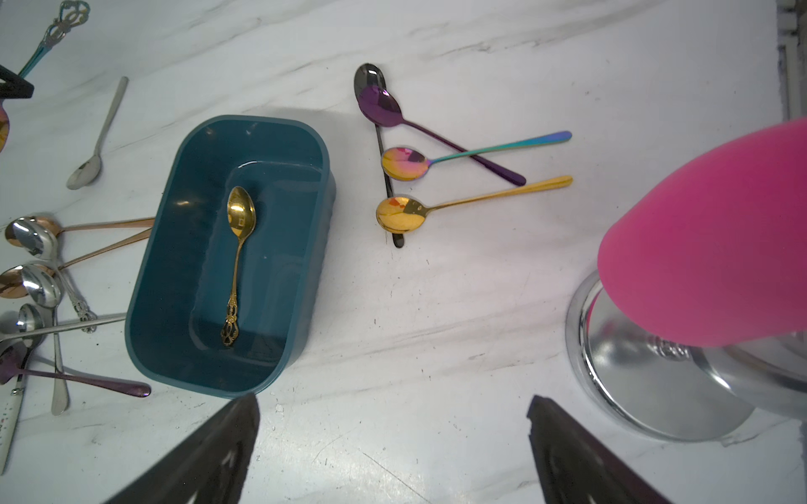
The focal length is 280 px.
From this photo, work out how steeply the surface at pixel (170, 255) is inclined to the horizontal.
79°
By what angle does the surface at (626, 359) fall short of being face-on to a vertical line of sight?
3°
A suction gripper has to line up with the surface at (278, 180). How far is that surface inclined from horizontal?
2°
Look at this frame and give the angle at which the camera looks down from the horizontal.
77°
